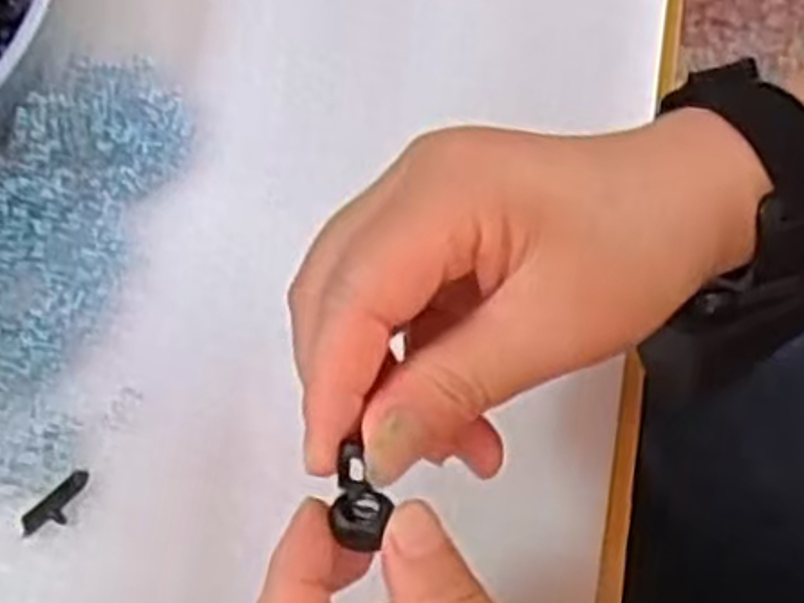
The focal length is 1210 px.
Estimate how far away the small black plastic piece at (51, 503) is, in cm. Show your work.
Opposite edges: (22, 535), (90, 475)
Actual size ≈ 3.0 cm
Apparent size = √((90 - 22)² + (535 - 475)²) = 91 px
Depth = focal length × actual size / apparent size = 1210 × 3.0 / 91 = 39.9 cm
